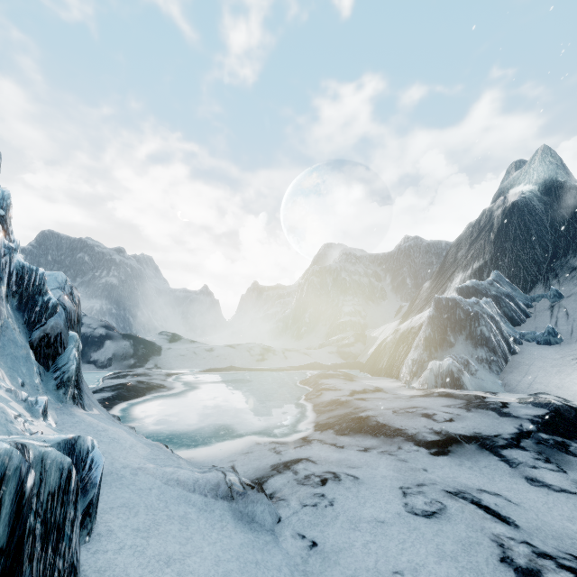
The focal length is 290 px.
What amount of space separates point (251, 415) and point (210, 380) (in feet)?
40.2

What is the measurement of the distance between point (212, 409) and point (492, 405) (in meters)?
13.5

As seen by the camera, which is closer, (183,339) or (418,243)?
(183,339)

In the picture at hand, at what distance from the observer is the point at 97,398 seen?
16.0 meters

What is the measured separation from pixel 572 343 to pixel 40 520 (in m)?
30.1

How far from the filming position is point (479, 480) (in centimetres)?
719

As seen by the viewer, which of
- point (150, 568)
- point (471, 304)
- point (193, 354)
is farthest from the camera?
point (193, 354)

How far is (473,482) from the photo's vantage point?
23.1 ft

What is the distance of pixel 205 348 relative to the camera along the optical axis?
3853 centimetres

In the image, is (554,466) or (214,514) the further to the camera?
(554,466)

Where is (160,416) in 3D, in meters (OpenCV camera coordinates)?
(-6.52, 6.52, 14.73)

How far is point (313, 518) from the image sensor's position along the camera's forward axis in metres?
5.30

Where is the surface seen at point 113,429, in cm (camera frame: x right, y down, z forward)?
(-433, 348, 712)

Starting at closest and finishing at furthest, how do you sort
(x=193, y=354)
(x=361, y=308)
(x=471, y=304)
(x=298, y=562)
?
(x=298, y=562) < (x=471, y=304) < (x=193, y=354) < (x=361, y=308)

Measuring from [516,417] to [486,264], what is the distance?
31957 millimetres

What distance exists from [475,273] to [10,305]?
4218cm

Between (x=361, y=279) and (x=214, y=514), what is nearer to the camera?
(x=214, y=514)

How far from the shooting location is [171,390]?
19.9 metres

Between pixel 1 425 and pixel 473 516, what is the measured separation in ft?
27.0

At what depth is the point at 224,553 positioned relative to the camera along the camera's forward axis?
3959 mm

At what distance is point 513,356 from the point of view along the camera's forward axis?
21672 millimetres

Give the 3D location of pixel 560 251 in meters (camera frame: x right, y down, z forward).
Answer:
(31.53, -4.24, 33.47)

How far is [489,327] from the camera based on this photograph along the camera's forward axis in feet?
74.9
